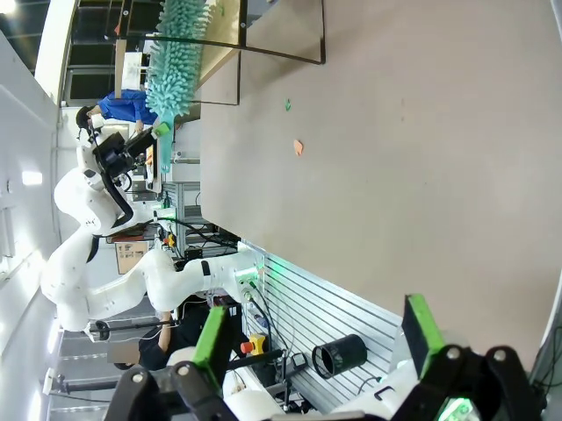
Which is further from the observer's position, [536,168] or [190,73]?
[190,73]

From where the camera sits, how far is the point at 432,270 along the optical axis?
1.180ft

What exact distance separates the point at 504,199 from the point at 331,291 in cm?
52.2

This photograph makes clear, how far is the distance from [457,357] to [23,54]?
5.586m

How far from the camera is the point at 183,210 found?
7.963ft

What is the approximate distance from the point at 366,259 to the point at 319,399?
57.2 cm

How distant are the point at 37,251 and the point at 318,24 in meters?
5.129

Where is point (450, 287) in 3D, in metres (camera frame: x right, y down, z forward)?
(0.208, 0.080, 0.336)

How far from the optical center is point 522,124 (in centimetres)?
23.9

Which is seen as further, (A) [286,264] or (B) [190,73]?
(A) [286,264]

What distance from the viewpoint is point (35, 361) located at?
3.249m

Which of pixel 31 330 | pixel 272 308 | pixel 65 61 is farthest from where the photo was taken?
pixel 65 61

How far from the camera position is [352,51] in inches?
17.44

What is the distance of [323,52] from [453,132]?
29.4 centimetres

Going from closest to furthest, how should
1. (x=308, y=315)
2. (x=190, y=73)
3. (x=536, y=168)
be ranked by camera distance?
(x=536, y=168)
(x=190, y=73)
(x=308, y=315)

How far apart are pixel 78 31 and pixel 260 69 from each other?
43.0 centimetres

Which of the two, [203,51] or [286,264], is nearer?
[203,51]

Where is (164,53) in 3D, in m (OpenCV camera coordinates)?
(-0.208, -0.311, 0.521)

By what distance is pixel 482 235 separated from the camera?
0.970ft

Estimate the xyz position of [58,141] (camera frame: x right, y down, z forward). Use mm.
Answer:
(-3904, -1404, 4710)

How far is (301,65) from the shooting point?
56.7cm

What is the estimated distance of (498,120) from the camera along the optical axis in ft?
0.864

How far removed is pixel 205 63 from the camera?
552 millimetres
